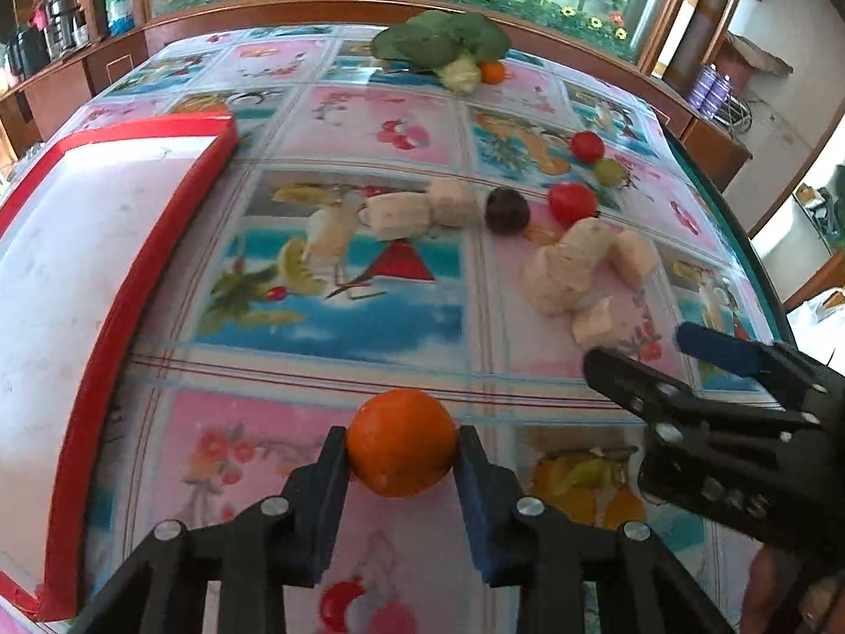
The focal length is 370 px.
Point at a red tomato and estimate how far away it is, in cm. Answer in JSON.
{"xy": [571, 202], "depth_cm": 19.7}
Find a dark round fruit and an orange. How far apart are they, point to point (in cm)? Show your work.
Dark round fruit: at (505, 210), depth: about 18.5 cm
Orange: at (400, 438), depth: about 10.2 cm
Difference in the image plane: about 11.5 cm
Depth difference = 18.5 - 10.2 = 8.3 cm
Straight-line distance = sqrt(difference in the image plane^2 + depth difference^2) = sqrt(11.5^2 + 8.3^2) = 14.2 cm
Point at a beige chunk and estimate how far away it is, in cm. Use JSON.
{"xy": [634, 259], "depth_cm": 18.0}
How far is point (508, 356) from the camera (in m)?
0.162
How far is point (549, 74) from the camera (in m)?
0.358
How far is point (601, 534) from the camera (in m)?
0.069
